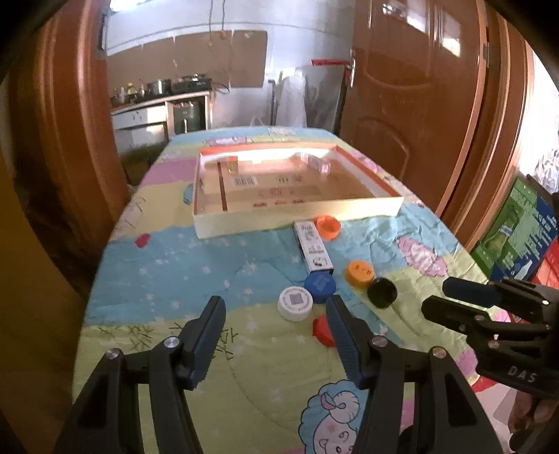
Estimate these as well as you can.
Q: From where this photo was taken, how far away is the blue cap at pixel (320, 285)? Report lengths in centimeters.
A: 18.8 cm
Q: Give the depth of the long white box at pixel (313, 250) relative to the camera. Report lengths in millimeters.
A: 223 mm
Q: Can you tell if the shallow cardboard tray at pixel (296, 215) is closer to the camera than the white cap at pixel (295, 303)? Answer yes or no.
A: no
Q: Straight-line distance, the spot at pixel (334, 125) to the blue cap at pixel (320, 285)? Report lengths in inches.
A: 53.5 in
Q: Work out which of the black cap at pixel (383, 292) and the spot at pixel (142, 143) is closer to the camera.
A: the black cap at pixel (383, 292)
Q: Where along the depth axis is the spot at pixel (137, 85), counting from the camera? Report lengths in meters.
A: 1.307 m
